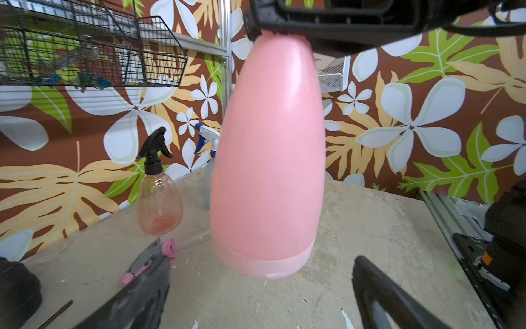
TCP correction for the pink bottle near [267, 170]: Right: 0 centimeters, up: 4 centimeters.
the pink bottle near [267, 170] approach depth from the fingertips: 3 centimeters.
